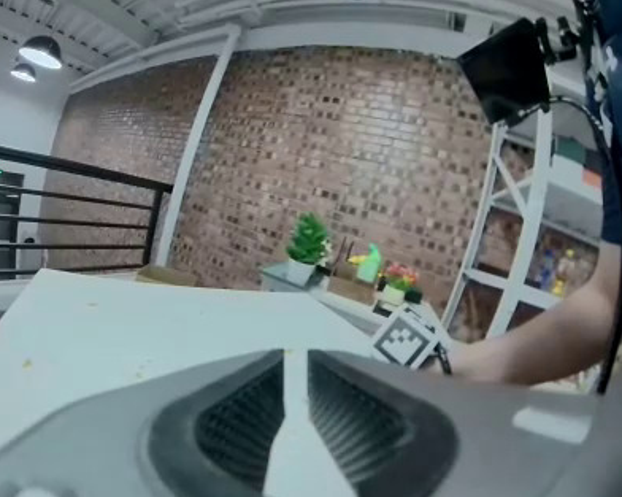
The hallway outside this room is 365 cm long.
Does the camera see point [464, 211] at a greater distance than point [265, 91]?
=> no
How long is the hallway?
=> The hallway is 365 cm long.
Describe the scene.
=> A gripper with dark ribbed fingers faces a white table in a room with a tall brick wall. Potted plants and a green spray bottle sit behind the table, near a white shelving rack. A person's arm reaches in from the right.
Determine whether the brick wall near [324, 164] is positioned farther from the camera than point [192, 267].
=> no
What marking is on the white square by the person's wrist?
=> A black-and-white blocky marker pattern
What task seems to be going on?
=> Someone seems to be working at a white table with small bits scattered on it, possibly to clean it up.
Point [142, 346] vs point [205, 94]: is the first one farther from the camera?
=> no
